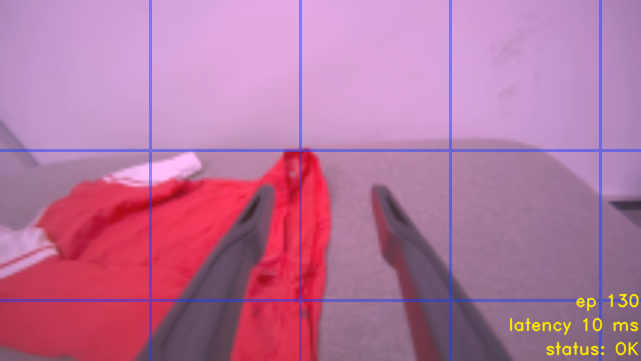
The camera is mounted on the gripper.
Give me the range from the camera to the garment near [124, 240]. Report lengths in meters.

0.276m.

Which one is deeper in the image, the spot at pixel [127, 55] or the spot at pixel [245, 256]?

The spot at pixel [127, 55].

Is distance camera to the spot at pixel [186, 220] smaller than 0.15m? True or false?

False.

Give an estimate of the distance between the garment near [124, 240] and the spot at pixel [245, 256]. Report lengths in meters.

0.288m.

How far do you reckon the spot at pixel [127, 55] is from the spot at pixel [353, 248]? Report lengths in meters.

0.662m.

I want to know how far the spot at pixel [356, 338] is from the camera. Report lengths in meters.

0.179m.

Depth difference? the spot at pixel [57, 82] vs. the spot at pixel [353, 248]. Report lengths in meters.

0.365m.

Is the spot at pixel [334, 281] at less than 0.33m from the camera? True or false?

True.

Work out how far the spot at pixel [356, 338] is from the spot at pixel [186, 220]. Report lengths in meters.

0.230m.

